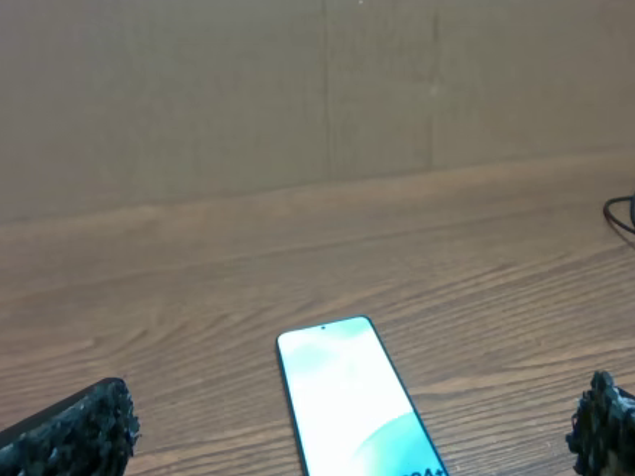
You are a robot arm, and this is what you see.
Report the distance the phone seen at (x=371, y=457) lies ahead of the fingertips along the gripper's heading. Don't use digits. one hundred fourteen millimetres
How far left or right should I steer the arm to line up with the phone? Don't use digits. right by four millimetres
Wrist camera view: which way, up or down, to aim the gripper at the phone? down
